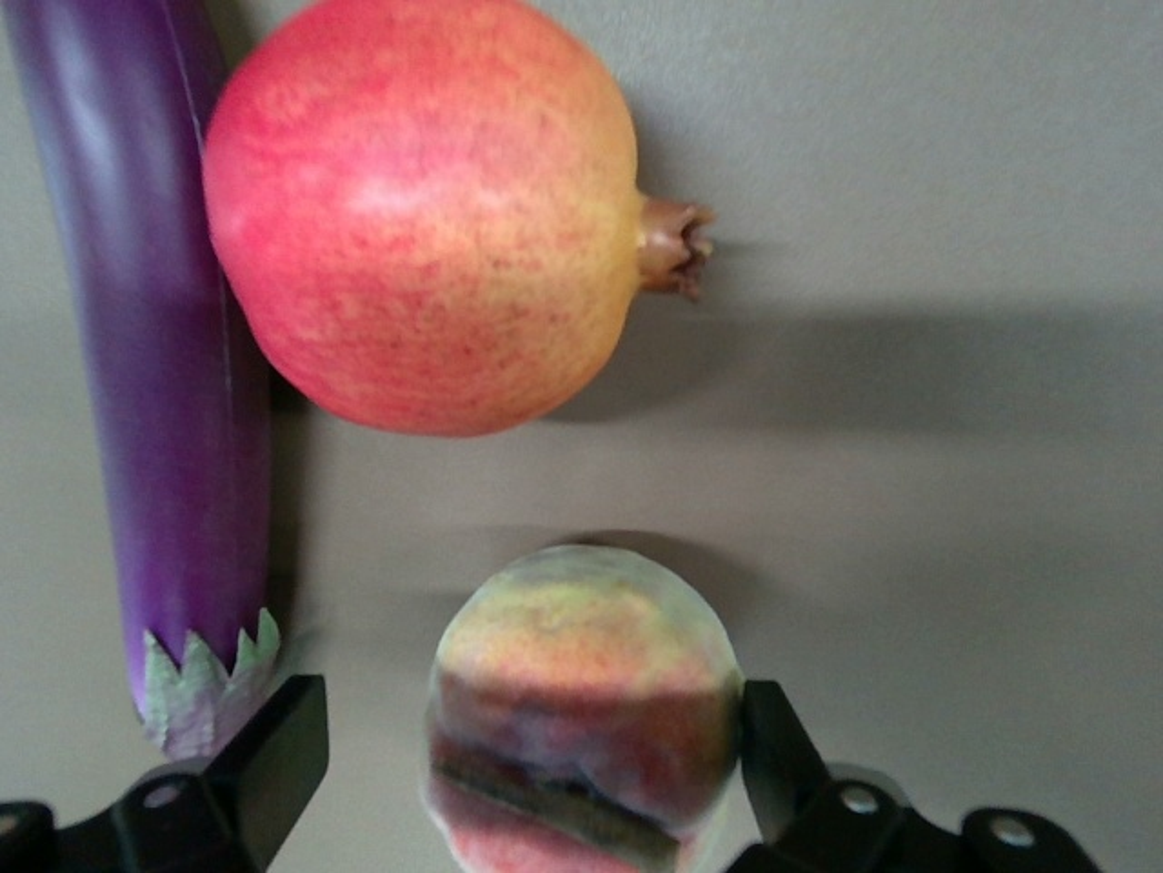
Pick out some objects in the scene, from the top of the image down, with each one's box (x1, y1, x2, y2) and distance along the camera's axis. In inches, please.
1. purple eggplant: [0, 0, 278, 758], 5.5 in
2. red pomegranate: [204, 0, 712, 436], 3.8 in
3. peach: [427, 546, 743, 873], 5.3 in

